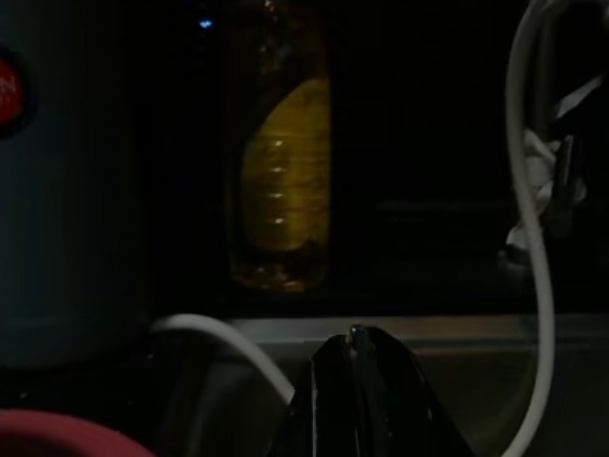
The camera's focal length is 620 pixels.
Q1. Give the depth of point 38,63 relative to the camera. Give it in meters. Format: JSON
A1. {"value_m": 0.31}

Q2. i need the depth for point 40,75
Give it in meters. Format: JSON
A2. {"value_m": 0.31}

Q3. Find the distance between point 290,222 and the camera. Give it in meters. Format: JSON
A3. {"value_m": 0.48}

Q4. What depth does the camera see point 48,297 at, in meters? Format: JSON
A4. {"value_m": 0.34}

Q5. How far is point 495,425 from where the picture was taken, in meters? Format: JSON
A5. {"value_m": 0.46}

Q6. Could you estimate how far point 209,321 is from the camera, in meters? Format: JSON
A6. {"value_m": 0.41}

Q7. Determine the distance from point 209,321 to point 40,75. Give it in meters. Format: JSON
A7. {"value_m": 0.18}

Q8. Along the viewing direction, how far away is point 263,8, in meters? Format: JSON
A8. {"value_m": 0.44}

